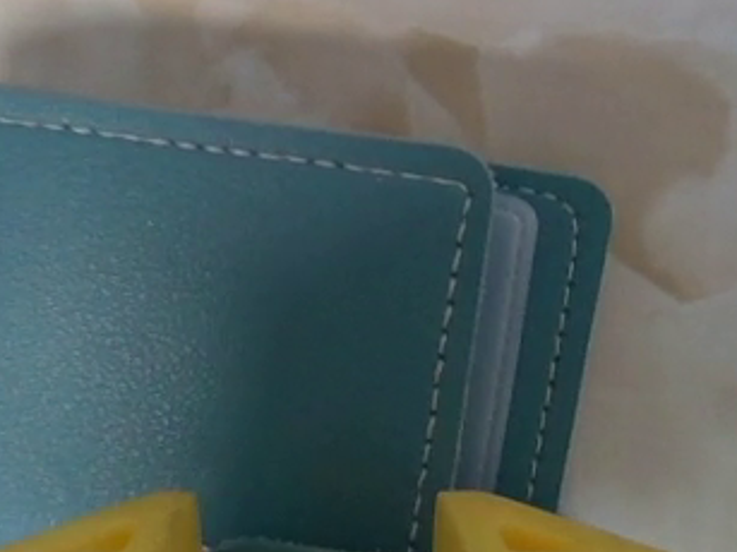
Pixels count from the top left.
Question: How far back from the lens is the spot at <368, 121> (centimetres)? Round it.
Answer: 12 centimetres

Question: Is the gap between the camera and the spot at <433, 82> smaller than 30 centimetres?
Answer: Yep

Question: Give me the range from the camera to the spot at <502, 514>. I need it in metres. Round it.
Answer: 0.09 metres

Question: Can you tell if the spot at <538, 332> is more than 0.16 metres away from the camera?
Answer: Nope

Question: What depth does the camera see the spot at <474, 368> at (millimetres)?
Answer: 108 millimetres

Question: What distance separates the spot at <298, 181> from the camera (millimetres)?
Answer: 97 millimetres

